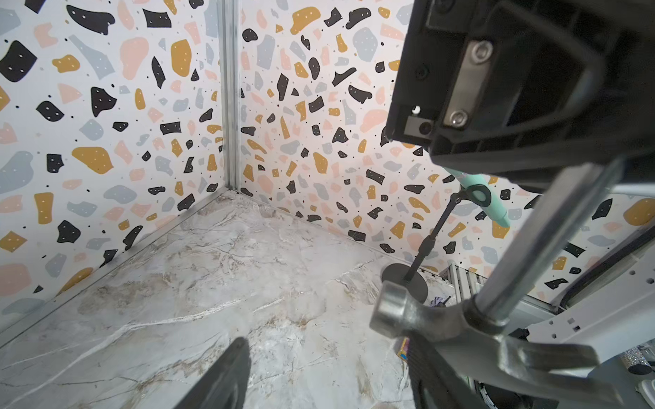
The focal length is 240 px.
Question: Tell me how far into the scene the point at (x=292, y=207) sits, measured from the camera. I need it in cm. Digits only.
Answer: 79.6

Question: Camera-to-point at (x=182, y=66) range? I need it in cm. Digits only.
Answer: 52.3

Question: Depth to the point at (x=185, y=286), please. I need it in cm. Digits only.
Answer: 46.9

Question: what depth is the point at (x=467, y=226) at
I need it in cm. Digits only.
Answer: 64.3

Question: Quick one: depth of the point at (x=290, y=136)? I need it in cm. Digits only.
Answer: 68.6

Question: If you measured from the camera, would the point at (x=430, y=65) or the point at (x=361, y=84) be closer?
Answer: point at (x=430, y=65)

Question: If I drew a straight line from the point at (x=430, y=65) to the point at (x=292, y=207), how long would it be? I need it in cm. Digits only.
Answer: 71.2

